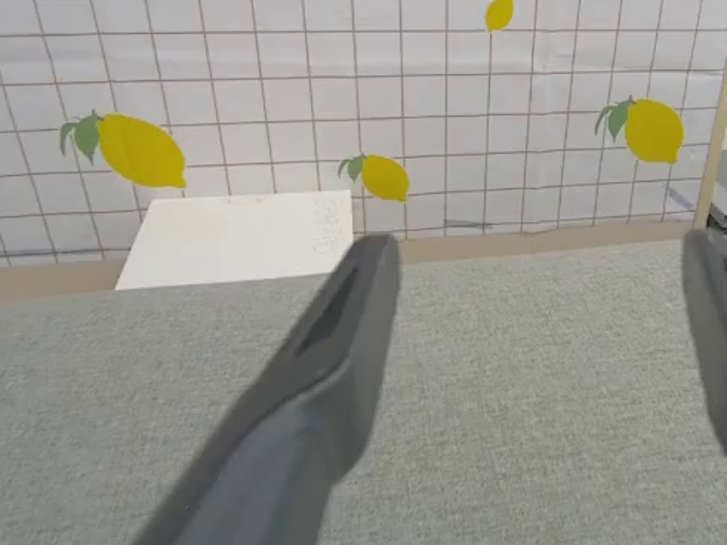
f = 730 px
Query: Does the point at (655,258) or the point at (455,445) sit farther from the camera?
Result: The point at (655,258) sits farther back.
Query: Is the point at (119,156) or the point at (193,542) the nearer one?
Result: That's the point at (193,542).
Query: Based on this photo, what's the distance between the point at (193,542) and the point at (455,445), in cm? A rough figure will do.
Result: It comes to 20 centimeters.
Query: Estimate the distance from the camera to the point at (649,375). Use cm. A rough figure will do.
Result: 27 centimeters from the camera.
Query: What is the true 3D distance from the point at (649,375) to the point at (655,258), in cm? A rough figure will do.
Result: ~11 centimeters
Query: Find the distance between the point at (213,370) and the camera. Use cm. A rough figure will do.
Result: That's 30 centimeters.
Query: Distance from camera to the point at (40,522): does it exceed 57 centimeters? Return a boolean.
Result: false
